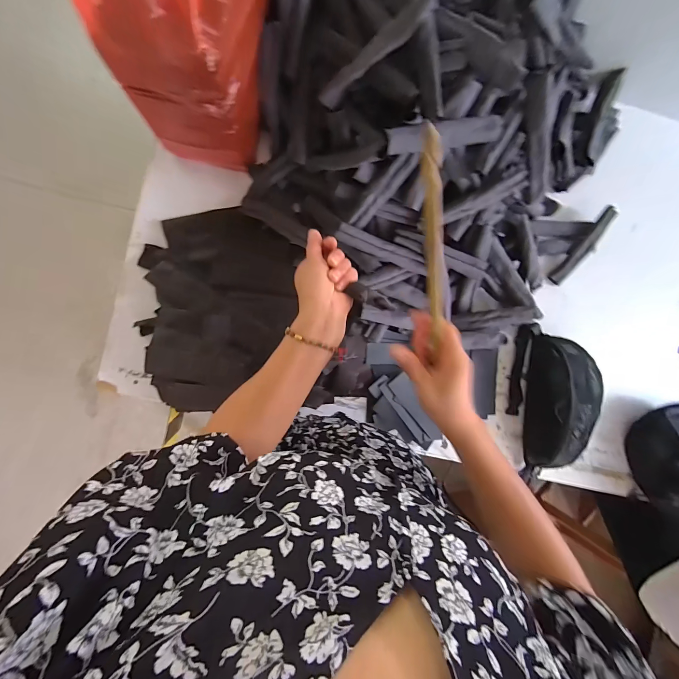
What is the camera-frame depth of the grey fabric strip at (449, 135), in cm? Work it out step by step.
Opposite edges: (387, 142), (502, 127)
Physical size parallel to the image plane ≈ 17.5 cm
Size in the image = √((502 - 387)² + (142 - 127)²) = 116 px
Focal length ≈ 310 px
Depth = focal length × physical size / size in the image = 310 × 17.5 / 116 = 46.8 cm
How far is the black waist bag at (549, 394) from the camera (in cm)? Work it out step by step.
Opposite edges: (539, 327), (525, 481)
Physical size parallel to the image plane ≈ 32.3 cm
Size in the image = √((539 - 525)² + (481 - 327)²) = 155 px
Depth = focal length × physical size / size in the image = 310 × 32.3 / 155 = 64.6 cm
